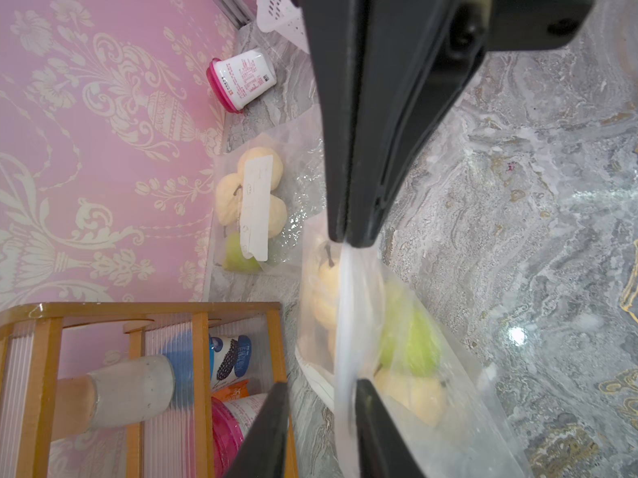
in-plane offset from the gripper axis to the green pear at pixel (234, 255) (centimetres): left 14; down 13
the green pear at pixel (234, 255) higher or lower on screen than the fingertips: higher
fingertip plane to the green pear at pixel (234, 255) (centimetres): 31
